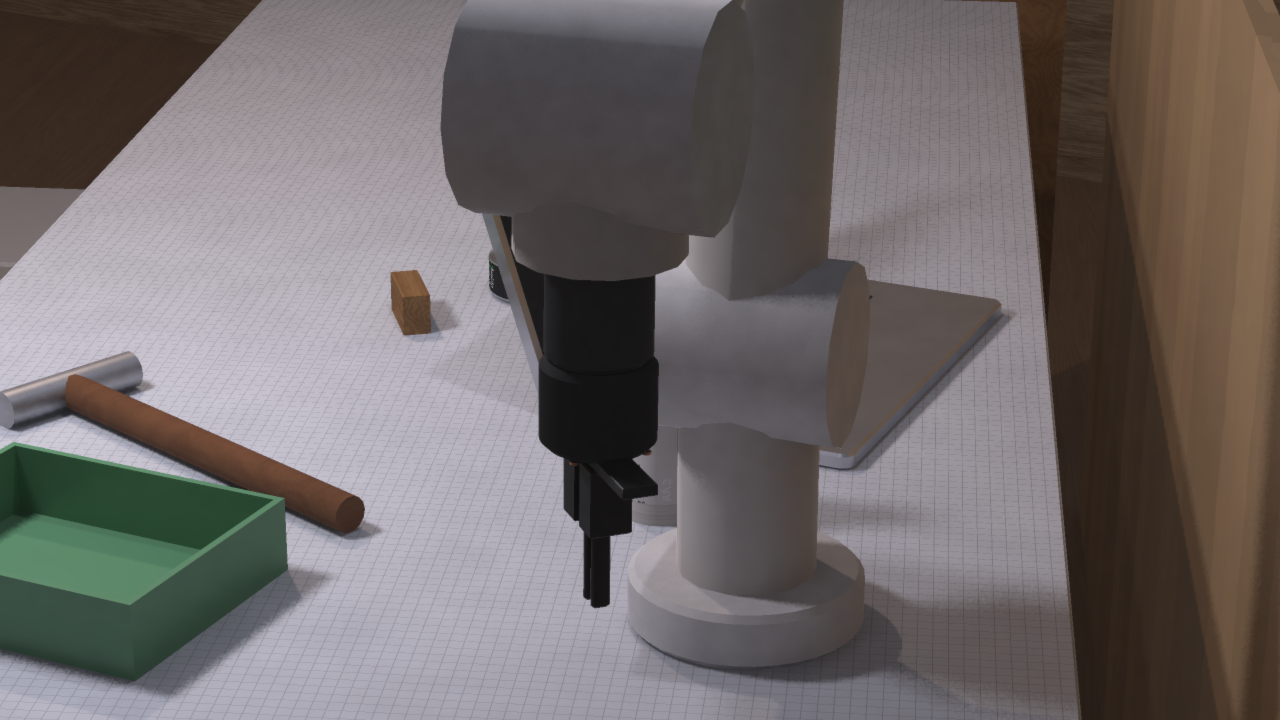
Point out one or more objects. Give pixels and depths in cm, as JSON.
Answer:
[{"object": "block", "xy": [410, 302], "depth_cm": 212.7}, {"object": "hammer", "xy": [175, 436], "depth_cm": 189.9}]

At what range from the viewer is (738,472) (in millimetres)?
1614

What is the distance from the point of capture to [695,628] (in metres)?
1.624

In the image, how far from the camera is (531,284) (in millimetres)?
1978

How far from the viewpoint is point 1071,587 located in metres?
3.154

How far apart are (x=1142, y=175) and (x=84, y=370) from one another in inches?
42.64

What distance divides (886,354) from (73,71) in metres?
3.357

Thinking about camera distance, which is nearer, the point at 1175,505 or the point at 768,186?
the point at 768,186

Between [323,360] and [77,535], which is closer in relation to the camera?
[77,535]

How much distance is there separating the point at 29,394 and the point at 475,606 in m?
0.434

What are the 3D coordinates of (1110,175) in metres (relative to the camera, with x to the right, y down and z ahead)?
(0.512, -0.201, 3.052)

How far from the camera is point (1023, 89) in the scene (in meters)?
2.777

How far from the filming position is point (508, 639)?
1.665m

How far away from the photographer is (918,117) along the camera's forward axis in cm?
268.5

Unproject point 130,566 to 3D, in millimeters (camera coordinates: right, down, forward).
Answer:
(-318, 129, 1750)

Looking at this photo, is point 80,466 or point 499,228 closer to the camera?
point 80,466

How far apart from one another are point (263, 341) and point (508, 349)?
18.7cm

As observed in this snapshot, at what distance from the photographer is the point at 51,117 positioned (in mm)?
4874
